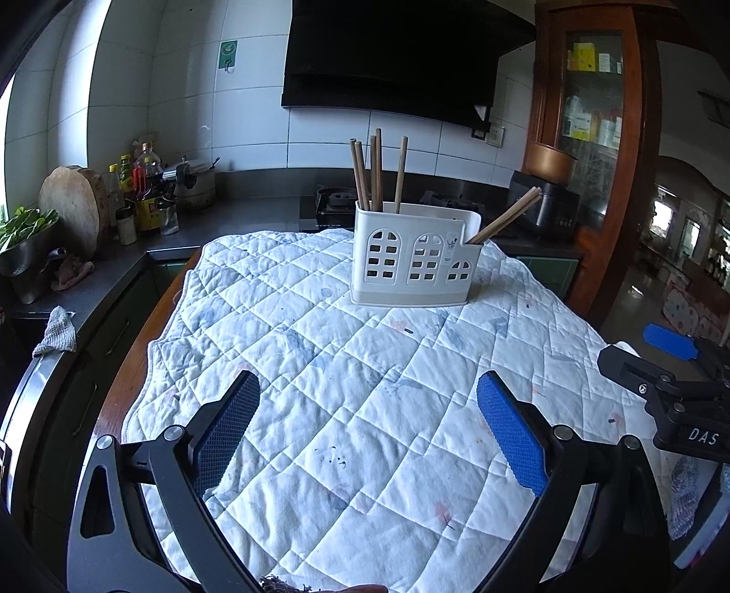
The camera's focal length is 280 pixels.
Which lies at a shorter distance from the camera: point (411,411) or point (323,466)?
point (323,466)
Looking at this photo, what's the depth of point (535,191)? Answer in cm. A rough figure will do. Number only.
30
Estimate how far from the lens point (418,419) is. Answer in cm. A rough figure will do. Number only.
25
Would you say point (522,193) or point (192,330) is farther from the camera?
point (522,193)
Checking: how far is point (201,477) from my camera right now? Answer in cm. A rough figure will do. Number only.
6
